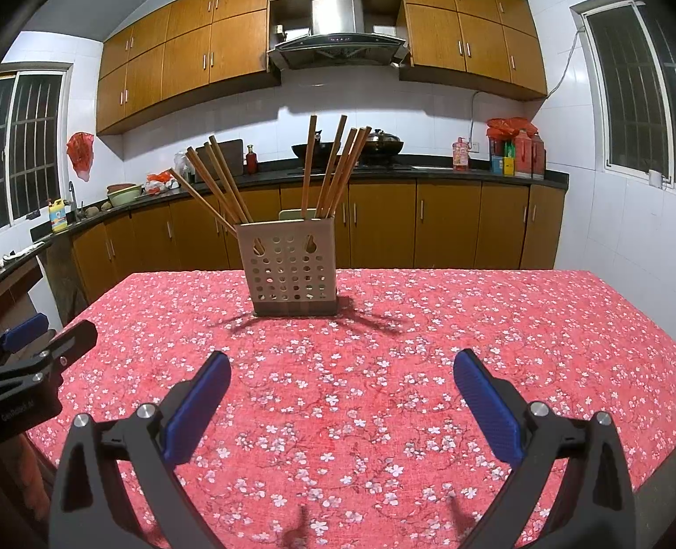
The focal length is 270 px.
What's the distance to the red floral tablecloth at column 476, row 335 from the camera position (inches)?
approx. 12.7 in
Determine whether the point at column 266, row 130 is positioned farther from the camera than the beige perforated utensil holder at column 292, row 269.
yep
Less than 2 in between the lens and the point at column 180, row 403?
nope
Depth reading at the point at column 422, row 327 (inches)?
approx. 13.7 in
